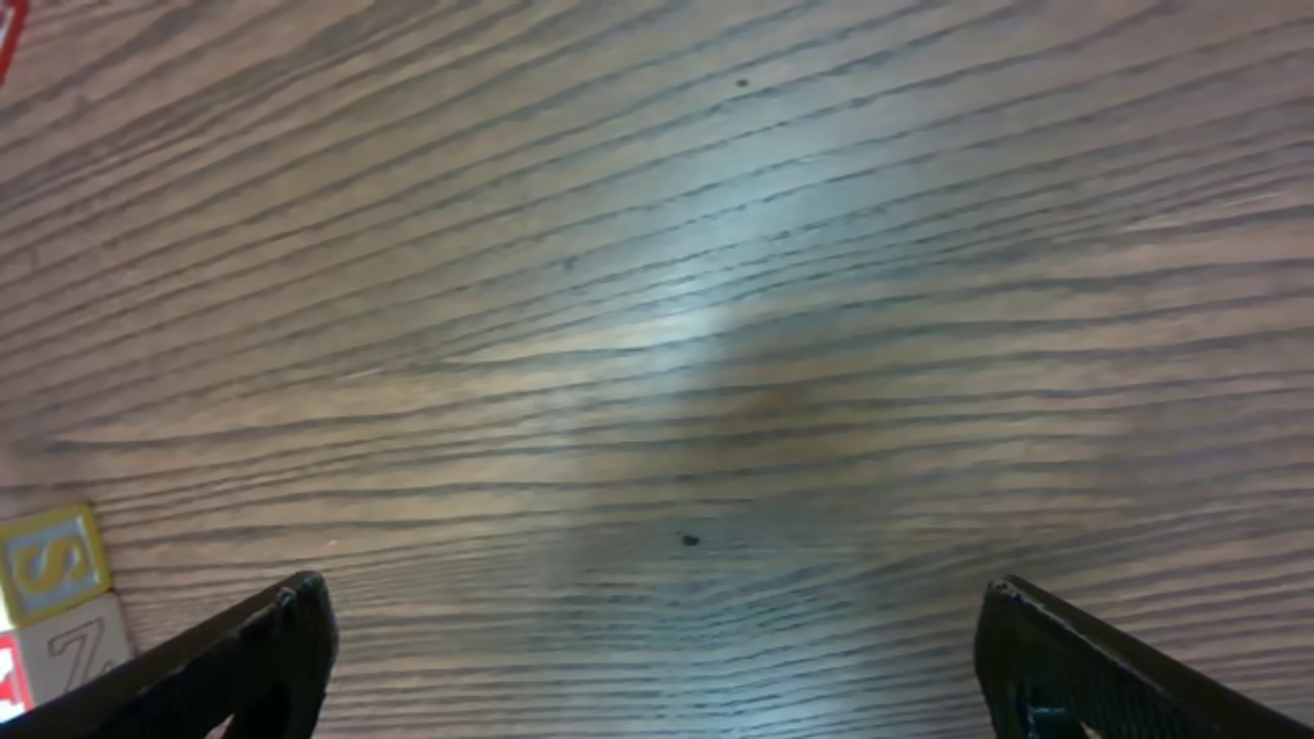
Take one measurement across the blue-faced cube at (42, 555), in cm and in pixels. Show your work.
Actual size ~ 2.9 cm
Opposite edges: (32, 518), (58, 613)
Apparent size = sqrt((58 - 32)**2 + (613 - 518)**2) = 98 px
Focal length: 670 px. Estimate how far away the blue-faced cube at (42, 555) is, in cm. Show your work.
Distance = focal length * actual size / apparent size = 670 * 2.9 / 98 = 19.8 cm
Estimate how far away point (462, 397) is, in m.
0.19
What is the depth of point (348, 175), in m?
0.19
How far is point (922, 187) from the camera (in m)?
0.17
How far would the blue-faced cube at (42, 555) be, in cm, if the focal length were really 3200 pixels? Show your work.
Distance = focal length * actual size / apparent size = 3200 * 2.9 / 98 = 94.7 cm
